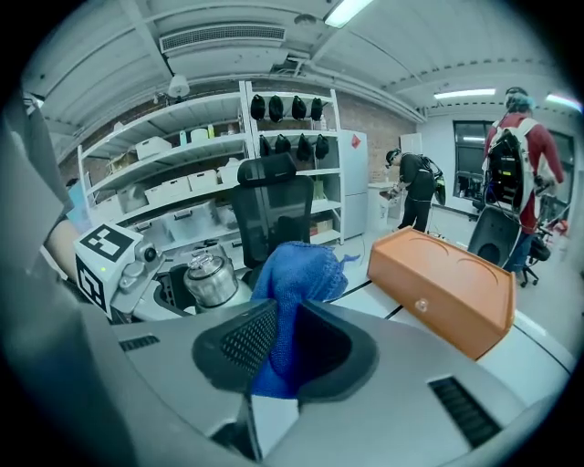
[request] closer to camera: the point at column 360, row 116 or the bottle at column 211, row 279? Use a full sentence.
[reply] Comparing the point at column 360, row 116 with the bottle at column 211, row 279, the nearer to the camera is the bottle at column 211, row 279.
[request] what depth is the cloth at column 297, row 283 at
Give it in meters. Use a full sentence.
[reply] The distance from the camera to the cloth at column 297, row 283 is 0.100 m.
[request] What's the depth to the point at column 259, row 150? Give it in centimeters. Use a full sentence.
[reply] The camera sees the point at column 259, row 150 at a depth of 118.3 cm.
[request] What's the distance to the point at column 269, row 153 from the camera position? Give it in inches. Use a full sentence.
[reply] Measured from the camera, the point at column 269, row 153 is 45.9 in away.
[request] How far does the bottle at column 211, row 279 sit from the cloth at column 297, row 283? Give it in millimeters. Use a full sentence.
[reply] The bottle at column 211, row 279 lies at a distance from the cloth at column 297, row 283 of about 83 mm.
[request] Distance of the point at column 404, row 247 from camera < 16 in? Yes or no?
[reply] Yes.
